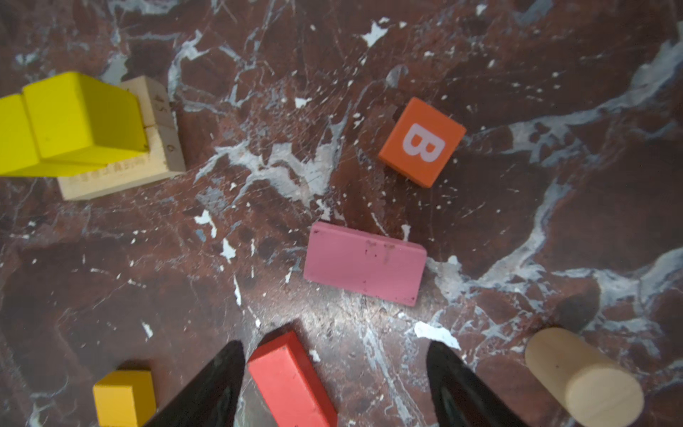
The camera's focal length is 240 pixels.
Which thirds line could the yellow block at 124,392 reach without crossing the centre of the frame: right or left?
Left
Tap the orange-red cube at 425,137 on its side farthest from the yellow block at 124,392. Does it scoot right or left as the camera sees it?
Left
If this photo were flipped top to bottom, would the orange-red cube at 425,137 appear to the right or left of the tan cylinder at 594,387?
Left
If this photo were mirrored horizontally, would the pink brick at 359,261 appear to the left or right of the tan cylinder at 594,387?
Right
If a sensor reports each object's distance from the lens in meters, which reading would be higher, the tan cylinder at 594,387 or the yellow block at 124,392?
The yellow block
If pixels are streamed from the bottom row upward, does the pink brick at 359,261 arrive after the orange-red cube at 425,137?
No
